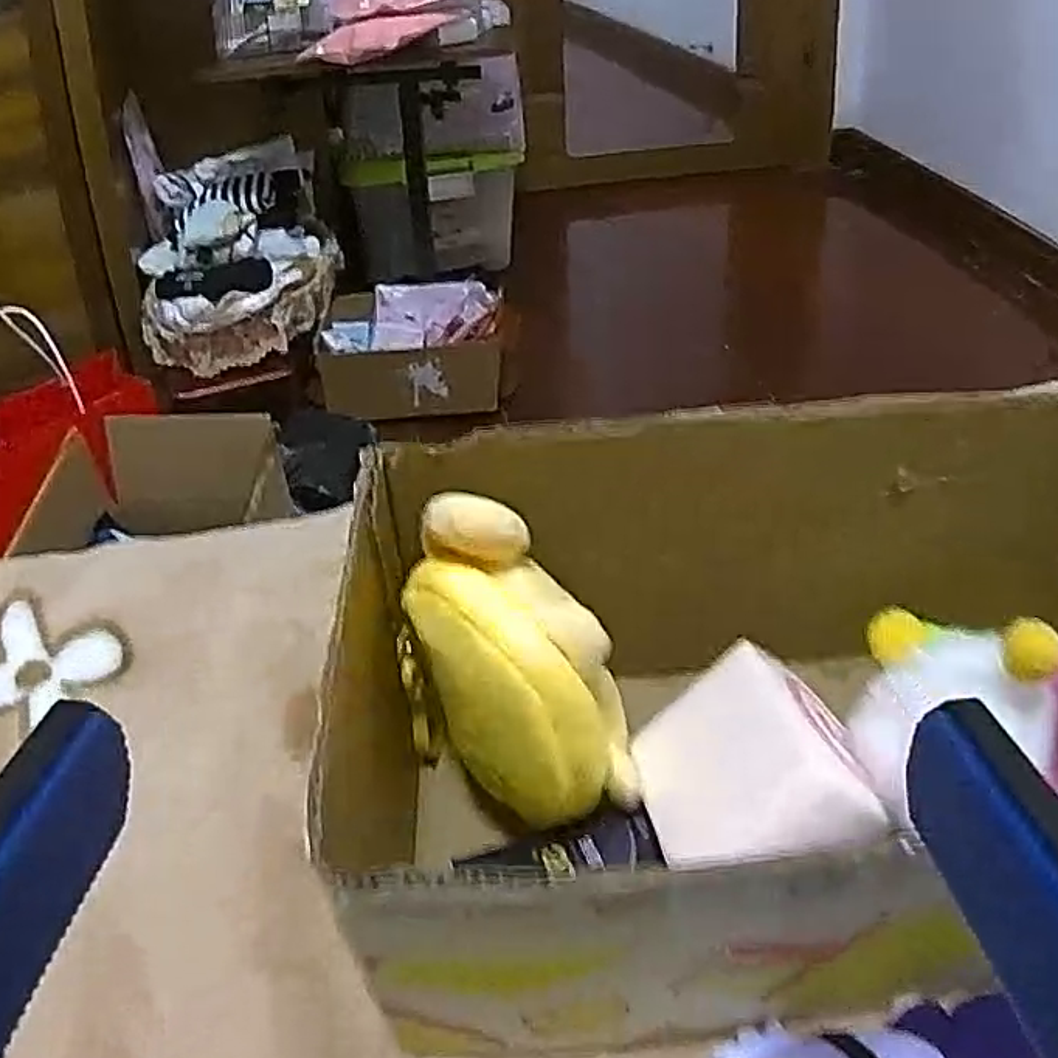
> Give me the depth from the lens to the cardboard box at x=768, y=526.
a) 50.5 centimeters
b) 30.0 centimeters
b
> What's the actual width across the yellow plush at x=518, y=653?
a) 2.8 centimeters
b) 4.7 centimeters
b
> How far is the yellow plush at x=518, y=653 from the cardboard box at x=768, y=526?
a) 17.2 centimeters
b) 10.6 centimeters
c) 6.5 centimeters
b
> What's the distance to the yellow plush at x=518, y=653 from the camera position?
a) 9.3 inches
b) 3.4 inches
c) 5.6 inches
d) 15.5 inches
a
